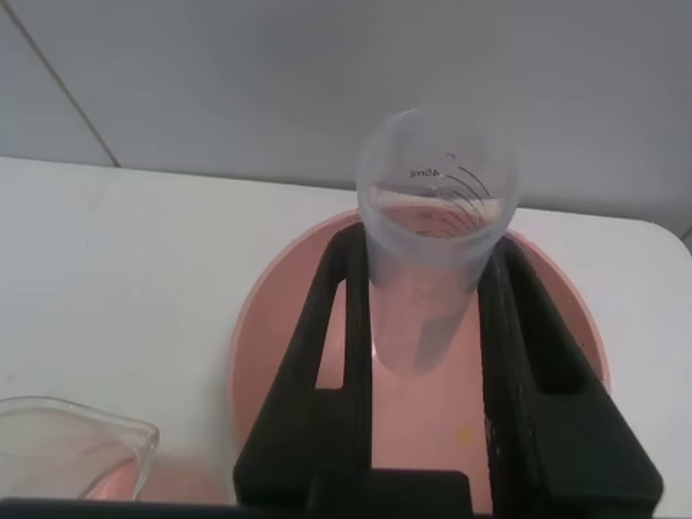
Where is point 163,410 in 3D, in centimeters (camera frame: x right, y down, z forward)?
(-9.6, 7.9, 25.3)

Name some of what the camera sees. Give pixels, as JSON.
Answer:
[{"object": "held tube", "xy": [437, 173]}]

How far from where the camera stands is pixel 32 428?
25.0cm

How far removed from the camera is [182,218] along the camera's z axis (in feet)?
1.03

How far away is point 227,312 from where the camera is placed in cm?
28.0

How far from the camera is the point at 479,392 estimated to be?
23.4 cm

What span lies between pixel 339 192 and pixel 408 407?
15.2cm

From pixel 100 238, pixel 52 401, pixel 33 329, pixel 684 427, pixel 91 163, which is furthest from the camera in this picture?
pixel 91 163

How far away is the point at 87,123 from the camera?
304mm

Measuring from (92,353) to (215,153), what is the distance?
0.458ft

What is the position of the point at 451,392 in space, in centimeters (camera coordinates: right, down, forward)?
(5.5, 6.8, 23.6)

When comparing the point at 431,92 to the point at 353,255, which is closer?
the point at 353,255

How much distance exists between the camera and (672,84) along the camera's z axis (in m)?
0.21

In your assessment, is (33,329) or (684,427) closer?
(684,427)

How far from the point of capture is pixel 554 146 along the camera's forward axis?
0.855 ft

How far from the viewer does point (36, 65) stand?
269 millimetres

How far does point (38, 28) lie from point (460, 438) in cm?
29.5
